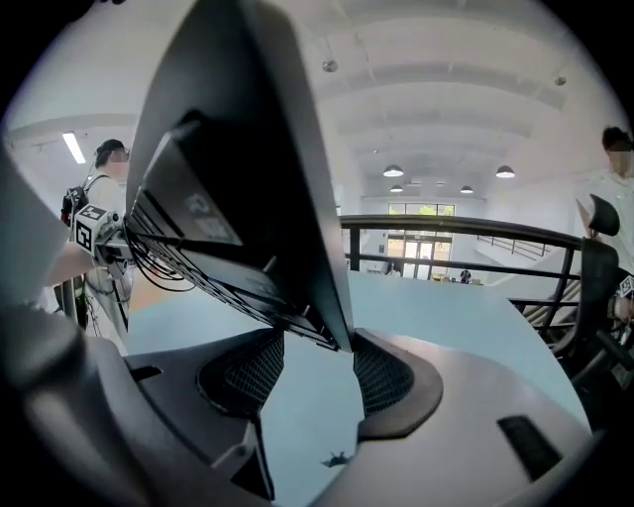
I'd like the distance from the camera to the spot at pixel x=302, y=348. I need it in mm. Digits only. 317
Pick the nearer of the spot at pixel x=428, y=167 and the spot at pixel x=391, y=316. spot at pixel x=391, y=316
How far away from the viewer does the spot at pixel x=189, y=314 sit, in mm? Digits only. 403
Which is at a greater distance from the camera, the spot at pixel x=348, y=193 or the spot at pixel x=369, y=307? spot at pixel x=348, y=193
